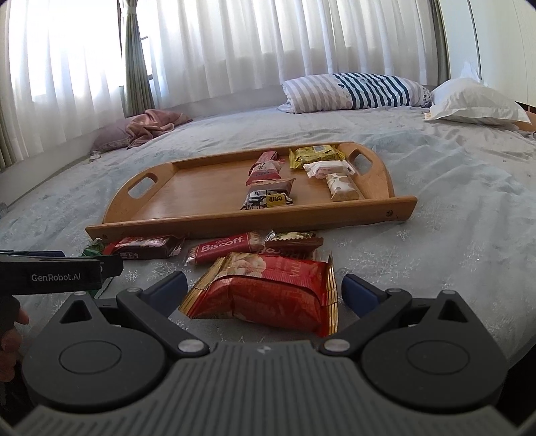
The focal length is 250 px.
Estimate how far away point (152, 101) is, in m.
1.592
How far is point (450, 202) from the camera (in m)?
0.236
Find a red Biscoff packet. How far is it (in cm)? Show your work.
Location: (244, 242)
Endpoints: (188, 256), (262, 239)
Apparent span = √((262 − 188)² + (256 − 239)²) = 76 px
True span ≈ 6.6 cm
Distance from the camera = focal length × true span ÷ apparent span = 250 × 6.6 ÷ 76 = 21.7 cm
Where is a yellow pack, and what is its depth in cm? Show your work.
Location: (306, 155)
Endpoints: (289, 160), (338, 150)
Apparent span = √((338 − 289)² + (160 − 150)²) = 50 px
True span ≈ 8.0 cm
Distance from the camera = focal length × true span ÷ apparent span = 250 × 8.0 ÷ 50 = 40.0 cm
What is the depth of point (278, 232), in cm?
23.2
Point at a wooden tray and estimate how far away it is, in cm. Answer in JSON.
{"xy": [196, 197], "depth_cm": 32.9}
